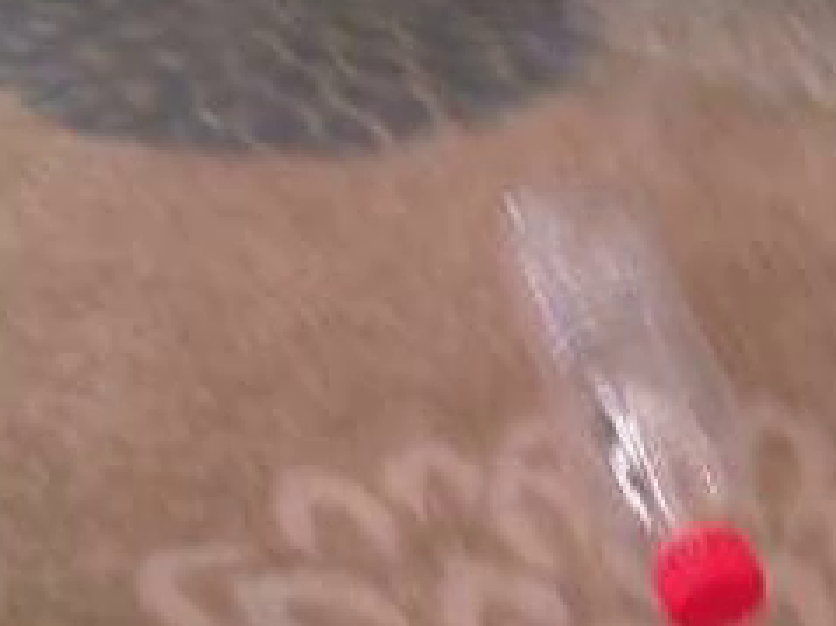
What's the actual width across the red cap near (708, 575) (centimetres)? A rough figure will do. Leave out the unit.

3

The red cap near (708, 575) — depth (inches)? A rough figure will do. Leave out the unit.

15

